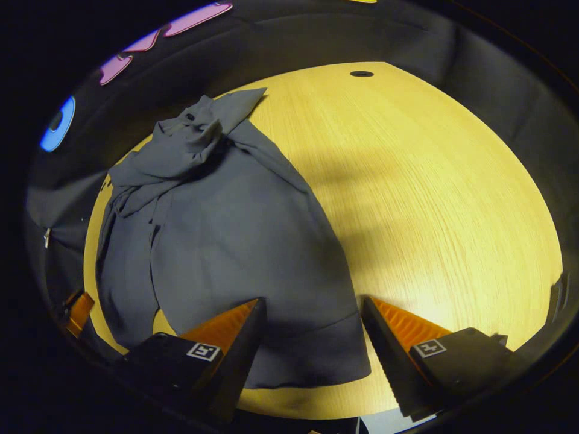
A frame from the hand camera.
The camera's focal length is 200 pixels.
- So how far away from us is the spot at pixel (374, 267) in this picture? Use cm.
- approximately 13.8 centimeters
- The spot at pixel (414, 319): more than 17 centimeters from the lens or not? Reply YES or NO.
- NO
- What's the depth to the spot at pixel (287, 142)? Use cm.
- approximately 23.5 centimeters
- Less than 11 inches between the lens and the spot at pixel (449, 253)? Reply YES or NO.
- YES
